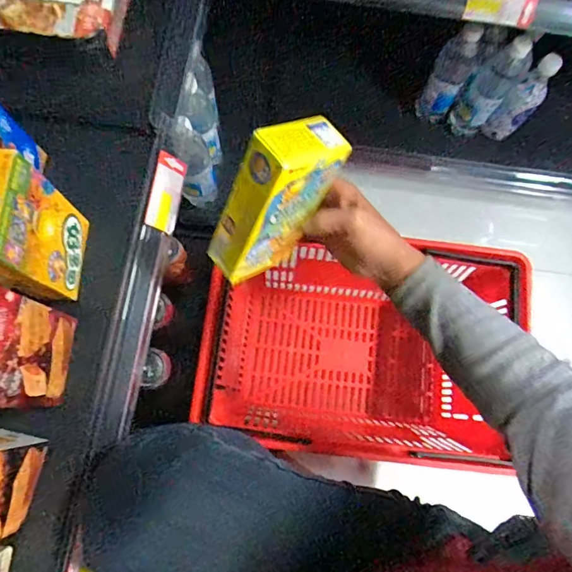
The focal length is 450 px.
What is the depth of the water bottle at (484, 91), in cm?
84.7
